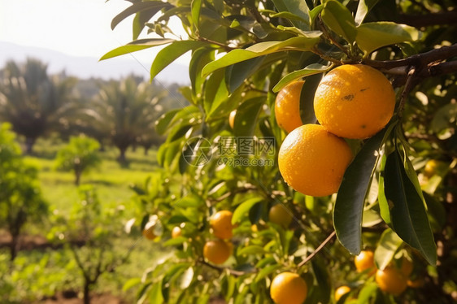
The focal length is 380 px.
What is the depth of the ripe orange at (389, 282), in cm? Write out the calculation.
Endpoints: (375, 279), (407, 279)
True span ≈ 7.3 cm
Span in pixels = 407 - 375 = 32 px
Distance = focal length * true span / span in pixels = 380 * 7.3 / 32 = 86.7 cm
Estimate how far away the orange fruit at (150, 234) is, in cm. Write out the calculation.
Endpoints: (151, 226), (151, 240)
True span ≈ 4.7 cm
Span in pixels = 240 - 226 = 14 px
Distance = focal length * true span / span in pixels = 380 * 4.7 / 14 = 127.6 cm
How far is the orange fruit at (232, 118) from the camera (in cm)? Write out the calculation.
Endpoints: (234, 109), (231, 128)
True span ≈ 4.1 cm
Span in pixels = sqrt((234 - 231)^2 + (128 - 109)^2) = 19 px
Distance = focal length * true span / span in pixels = 380 * 4.1 / 19 = 82.0 cm
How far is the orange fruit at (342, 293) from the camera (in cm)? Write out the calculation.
Endpoints: (334, 300), (349, 287)
True span ≈ 5.0 cm
Span in pixels = sqrt((349 - 334)^2 + (300 - 287)^2) = 20 px
Distance = focal length * true span / span in pixels = 380 * 5.0 / 20 = 95.0 cm
